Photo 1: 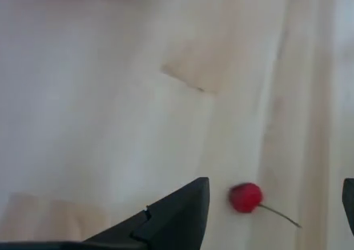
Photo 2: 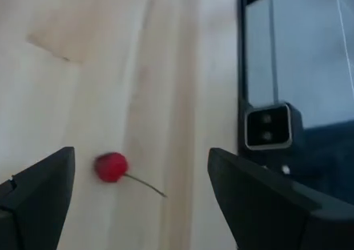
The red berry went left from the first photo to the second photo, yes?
Yes.

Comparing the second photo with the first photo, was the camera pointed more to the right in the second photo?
Yes.

